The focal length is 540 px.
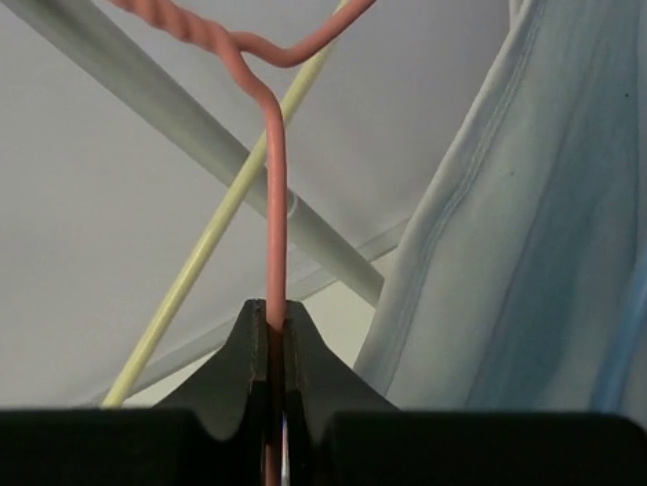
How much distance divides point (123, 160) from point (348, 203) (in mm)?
225

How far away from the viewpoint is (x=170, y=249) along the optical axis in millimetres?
531

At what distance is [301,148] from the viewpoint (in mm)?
481

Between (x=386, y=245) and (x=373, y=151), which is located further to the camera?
(x=386, y=245)

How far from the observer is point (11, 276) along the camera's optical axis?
0.501 metres

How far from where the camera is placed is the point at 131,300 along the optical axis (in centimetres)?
57.8

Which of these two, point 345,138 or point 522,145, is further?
point 345,138

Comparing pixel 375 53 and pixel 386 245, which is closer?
pixel 375 53

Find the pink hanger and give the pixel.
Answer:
(277, 213)

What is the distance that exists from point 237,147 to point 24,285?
0.367m

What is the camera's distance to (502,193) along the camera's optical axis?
0.148 metres

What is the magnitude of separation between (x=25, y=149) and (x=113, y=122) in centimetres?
7.2

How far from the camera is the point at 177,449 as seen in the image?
3.3cm

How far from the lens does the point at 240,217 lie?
52.5cm

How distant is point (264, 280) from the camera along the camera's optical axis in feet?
2.019

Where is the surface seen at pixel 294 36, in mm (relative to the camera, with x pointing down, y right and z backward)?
(-150, -21, -392)

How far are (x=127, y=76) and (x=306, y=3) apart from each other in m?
0.206

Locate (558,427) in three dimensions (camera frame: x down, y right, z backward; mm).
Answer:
(11, 14, -34)
